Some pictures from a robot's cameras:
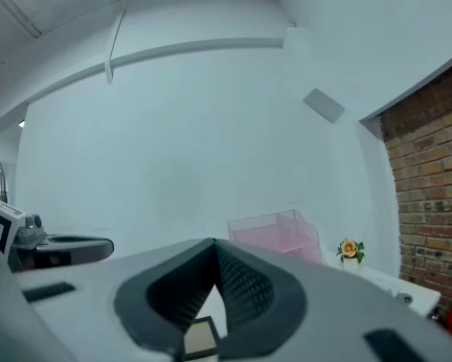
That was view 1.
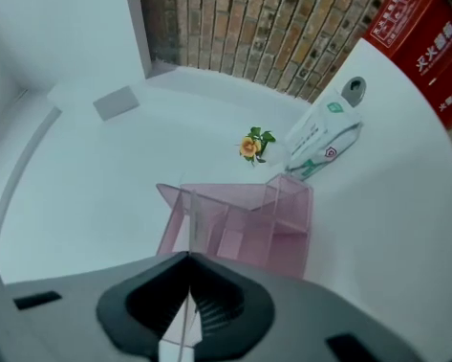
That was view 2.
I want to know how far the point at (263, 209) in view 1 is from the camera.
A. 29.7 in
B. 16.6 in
A
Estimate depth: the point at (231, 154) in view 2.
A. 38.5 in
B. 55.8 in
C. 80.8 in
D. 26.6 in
D
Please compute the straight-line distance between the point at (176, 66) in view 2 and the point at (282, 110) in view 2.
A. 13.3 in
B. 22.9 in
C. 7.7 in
B
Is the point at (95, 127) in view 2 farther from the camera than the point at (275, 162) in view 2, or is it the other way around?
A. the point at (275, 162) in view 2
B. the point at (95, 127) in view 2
B
